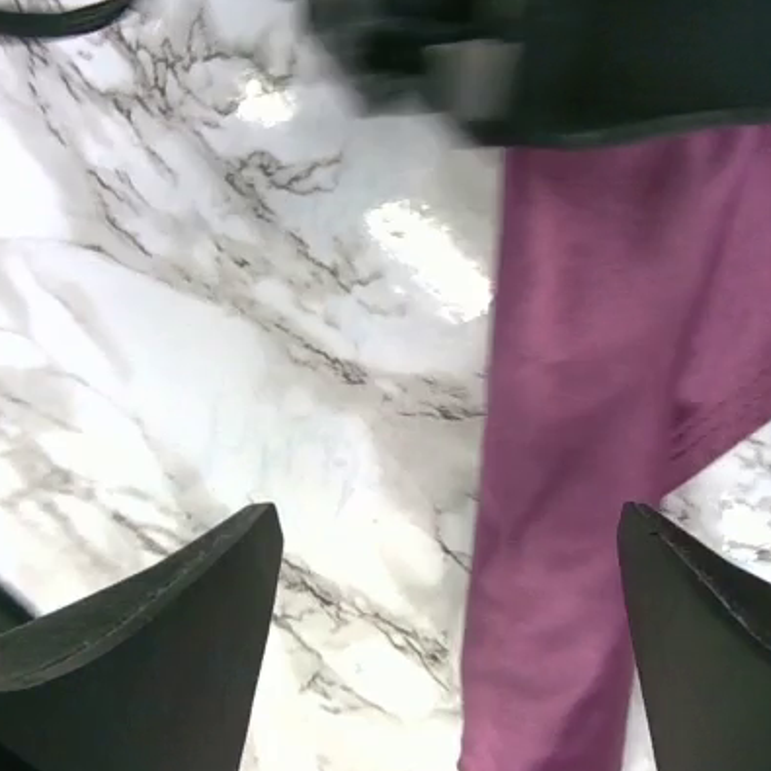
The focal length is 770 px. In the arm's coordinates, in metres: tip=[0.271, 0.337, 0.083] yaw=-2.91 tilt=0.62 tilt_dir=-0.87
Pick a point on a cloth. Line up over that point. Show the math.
Cloth: at (691, 280)
Where the gripper would land: (526, 424)
Offset right in the image ≈ 0.039 m
Offset up in the image ≈ 0.039 m
Image right, in the arm's axes = (cos(yaw), sin(yaw)) = (cos(-2.91), sin(-2.91)) = (-0.973, -0.230)
Image up, in the arm's axes = (-sin(yaw), cos(yaw)) = (0.230, -0.973)
Move = offset right · image right + offset up · image up = 0.039 · (-0.973, -0.230) + 0.039 · (0.230, -0.973) = (-0.029, -0.047) m
Target = tip + move = (0.271, 0.337) + (-0.029, -0.047) = (0.242, 0.290) m
Length of the move = √((-0.029)² + (-0.047)²) = 0.055 m
Lined up to begin with (within 0.02 m)? 0.055 ≥ 0.02, so no
